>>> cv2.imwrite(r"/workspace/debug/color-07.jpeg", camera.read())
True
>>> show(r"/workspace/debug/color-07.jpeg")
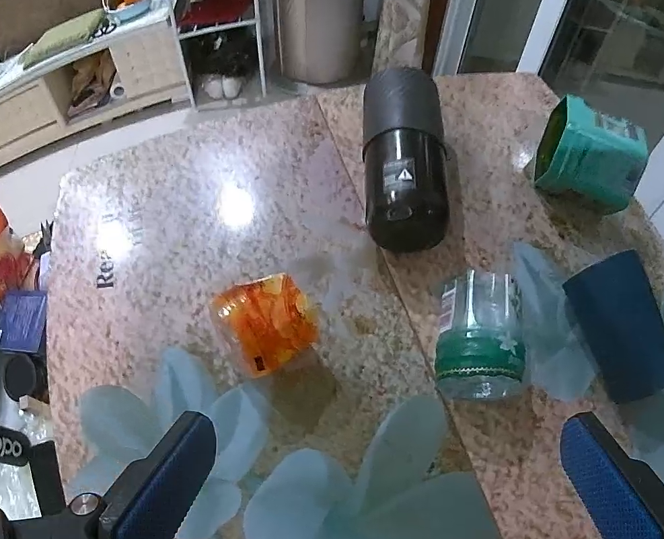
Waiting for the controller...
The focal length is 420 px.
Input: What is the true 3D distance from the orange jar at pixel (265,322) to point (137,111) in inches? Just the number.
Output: 70.5
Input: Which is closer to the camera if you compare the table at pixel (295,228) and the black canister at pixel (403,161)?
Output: black canister
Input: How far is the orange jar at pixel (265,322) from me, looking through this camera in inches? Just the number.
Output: 10.4
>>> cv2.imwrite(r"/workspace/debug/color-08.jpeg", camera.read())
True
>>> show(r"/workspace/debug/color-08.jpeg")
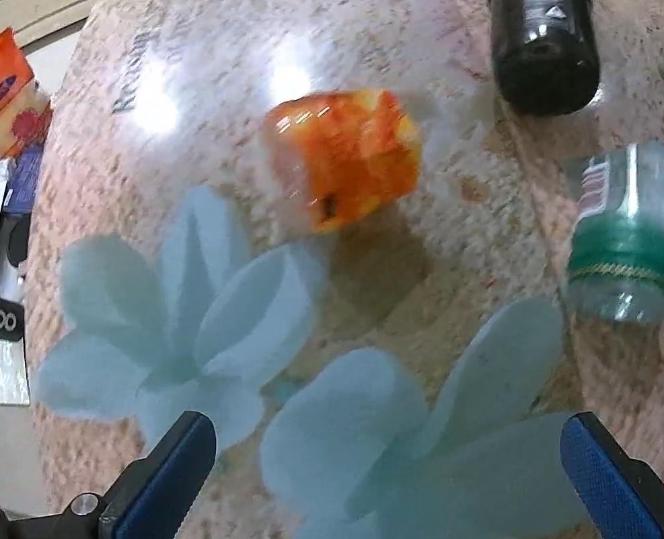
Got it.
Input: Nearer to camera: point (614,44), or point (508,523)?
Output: point (508,523)
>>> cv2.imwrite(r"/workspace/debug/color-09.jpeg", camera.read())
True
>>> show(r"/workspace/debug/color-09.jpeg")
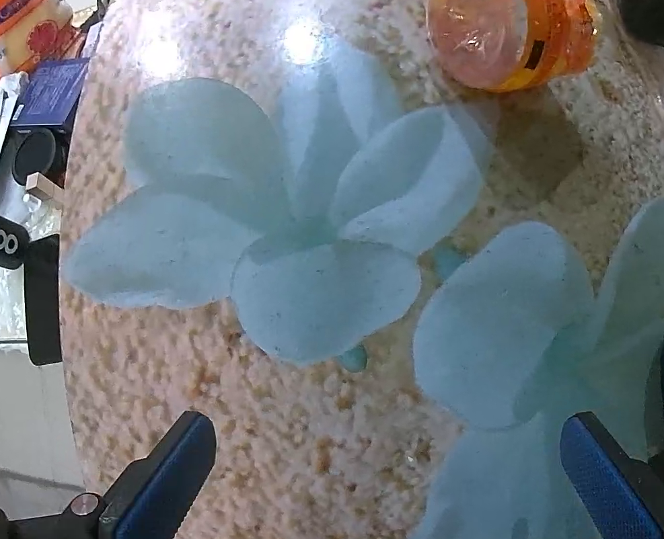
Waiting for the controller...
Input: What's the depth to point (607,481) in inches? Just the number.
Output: 2.7
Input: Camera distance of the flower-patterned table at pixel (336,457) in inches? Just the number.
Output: 5.9
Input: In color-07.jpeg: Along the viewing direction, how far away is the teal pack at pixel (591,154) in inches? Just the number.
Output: 12.5
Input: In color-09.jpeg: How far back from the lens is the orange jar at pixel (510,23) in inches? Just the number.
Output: 5.0
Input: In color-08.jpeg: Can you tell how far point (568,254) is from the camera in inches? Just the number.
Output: 8.4
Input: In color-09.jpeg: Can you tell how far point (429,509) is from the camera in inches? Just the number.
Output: 5.7
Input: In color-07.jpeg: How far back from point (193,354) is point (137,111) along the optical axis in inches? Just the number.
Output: 52.0
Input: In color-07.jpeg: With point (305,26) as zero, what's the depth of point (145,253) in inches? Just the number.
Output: -41.1
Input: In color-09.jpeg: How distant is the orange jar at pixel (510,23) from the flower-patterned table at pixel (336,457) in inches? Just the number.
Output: 7.2
